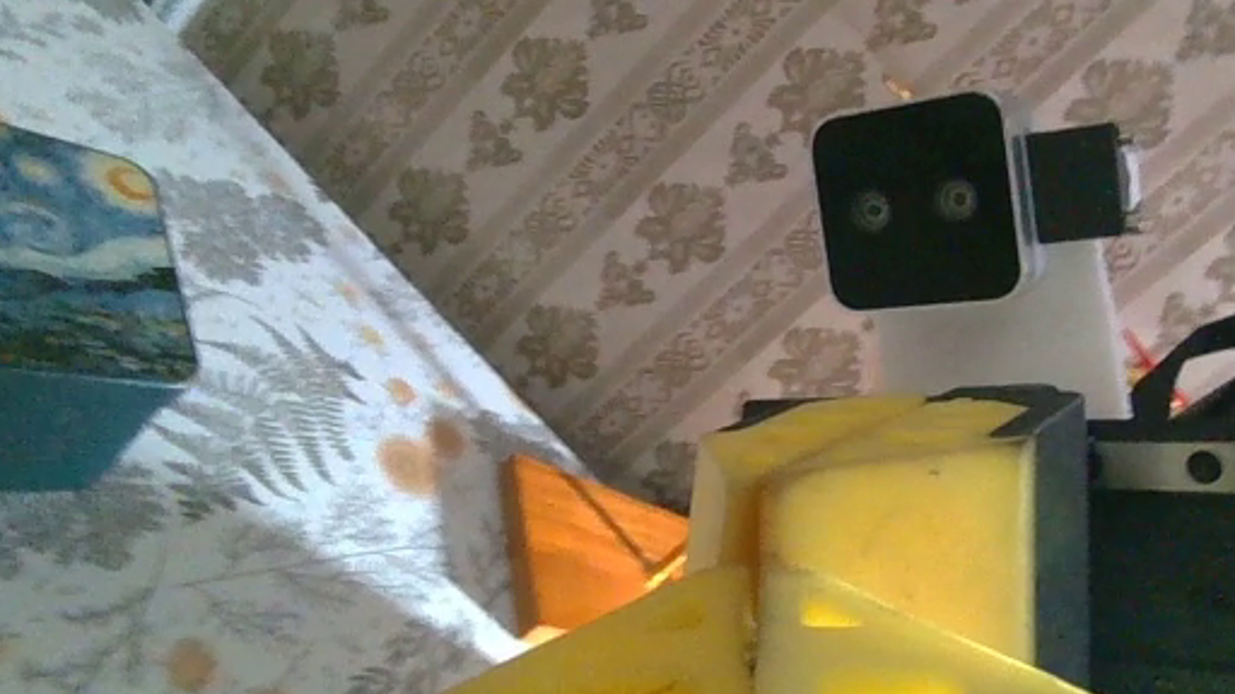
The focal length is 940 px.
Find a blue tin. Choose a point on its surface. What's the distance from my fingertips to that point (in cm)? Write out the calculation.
Where the fingertips would meet: pixel (757, 617), depth: about 9.4 cm
Blue tin: pixel (56, 300), depth: about 34.2 cm
Forward = object depth - fingertip depth = 34.2 - 9.4 = 24.8 cm
Right of the fingertips: about -25.3 cm
Down from the fingertips: about -2.5 cm
Total distance = sqrt(forward^2 + right^2 + down^2) = sqrt(24.8^2 + (-25.3)^2 + (-2.5)^2) = 35.5 cm
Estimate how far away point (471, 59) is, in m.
0.678
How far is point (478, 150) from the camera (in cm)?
69.2
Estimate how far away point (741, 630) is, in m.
0.077
